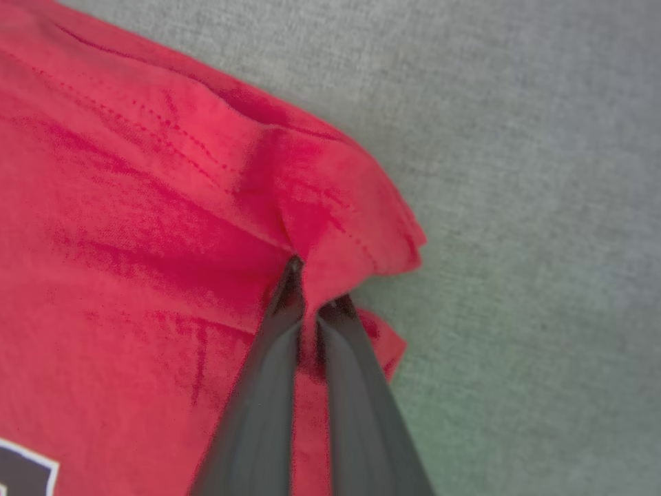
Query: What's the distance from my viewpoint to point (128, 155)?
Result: 0.086 meters
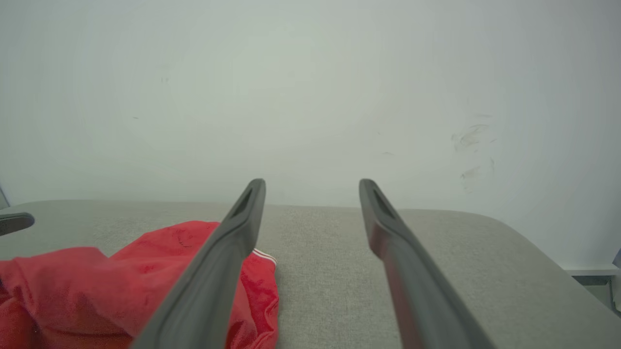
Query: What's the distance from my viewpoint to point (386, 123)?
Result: 0.553 meters
